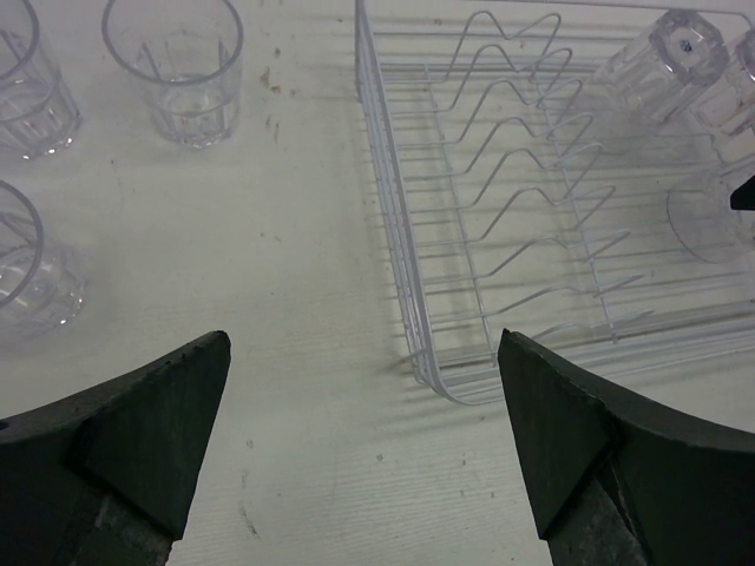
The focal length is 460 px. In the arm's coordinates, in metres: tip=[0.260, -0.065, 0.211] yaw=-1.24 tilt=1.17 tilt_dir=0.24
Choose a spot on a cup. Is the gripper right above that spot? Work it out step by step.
Cup: pixel (177, 46)
Where the gripper would land: (314, 403)
Offset right in the image ≈ -0.119 m
Offset up in the image ≈ 0.262 m
Image right, in the arm's axes = (cos(yaw), sin(yaw)) = (cos(-1.24), sin(-1.24)) = (0.325, -0.946)
Image up, in the arm's axes = (-sin(yaw), cos(yaw)) = (0.946, 0.325)
Move = offset right × image right + offset up × image up = -0.119 × (0.325, -0.946) + 0.262 × (0.946, 0.325) = (0.209, 0.198) m
New position = tip + move = (0.260, -0.065) + (0.209, 0.198) = (0.469, 0.133) m
Length of the move = √(0.209² + 0.198²) = 0.288 m
Lined up (within 0.02 m)? 0.288 ≥ 0.02, so no
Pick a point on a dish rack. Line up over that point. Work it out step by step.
Dish rack: pixel (536, 232)
Where the gripper would land: (314, 403)
Offset right in the image ≈ 0.189 m
Offset up in the image ≈ 0.149 m
Image right, in the arm's axes = (cos(yaw), sin(yaw)) = (cos(-1.24), sin(-1.24)) = (0.325, -0.946)
Image up, in the arm's axes = (-sin(yaw), cos(yaw)) = (0.946, 0.325)
Move = offset right × image right + offset up × image up = 0.189 × (0.325, -0.946) + 0.149 × (0.946, 0.325) = (0.202, -0.130) m
New position = tip + move = (0.260, -0.065) + (0.202, -0.130) = (0.462, -0.195) m
Length of the move = √(0.202² + (-0.130)²) = 0.240 m
Lined up already (within 0.02 m)? 0.240 ≥ 0.02, so no
